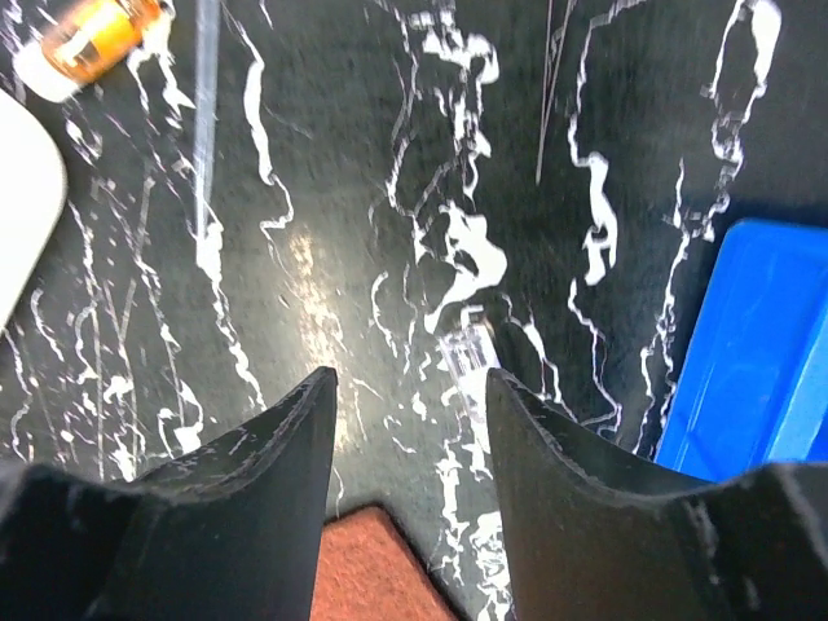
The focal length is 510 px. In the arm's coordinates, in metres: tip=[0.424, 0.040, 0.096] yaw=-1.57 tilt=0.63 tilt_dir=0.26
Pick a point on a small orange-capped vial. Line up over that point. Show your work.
Small orange-capped vial: pixel (98, 31)
Spot straight below the gripper: (450, 310)
Error right in the image ≈ -0.147 m
Error up in the image ≈ 0.119 m
Image right, in the arm's axes = (cos(yaw), sin(yaw)) = (cos(-1.57), sin(-1.57)) = (0.001, -1.000)
Image up, in the arm's axes = (-sin(yaw), cos(yaw)) = (1.000, 0.001)
Move = error right · image right + error up · image up = -0.147 · (0.001, -1.000) + 0.119 · (1.000, 0.001) = (0.119, 0.147) m
New position = tip + move = (0.424, 0.040) + (0.119, 0.147) = (0.543, 0.187) m
Distance to move = √(0.119² + 0.147²) = 0.189 m
Lined up already (within 0.02 m)? 0.189 ≥ 0.02, so no
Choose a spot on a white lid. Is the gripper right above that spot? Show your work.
White lid: pixel (32, 67)
Spot straight below the gripper: (450, 310)
Error right in the image ≈ -0.173 m
Error up in the image ≈ 0.105 m
Image right, in the arm's axes = (cos(yaw), sin(yaw)) = (cos(-1.57), sin(-1.57)) = (0.001, -1.000)
Image up, in the arm's axes = (-sin(yaw), cos(yaw)) = (1.000, 0.001)
Move = error right · image right + error up · image up = -0.173 · (0.001, -1.000) + 0.105 · (1.000, 0.001) = (0.105, 0.173) m
New position = tip + move = (0.424, 0.040) + (0.105, 0.173) = (0.529, 0.213) m
Distance to move = √(0.105² + 0.173²) = 0.202 m
Lined up (within 0.02 m)? 0.202 ≥ 0.02, so no
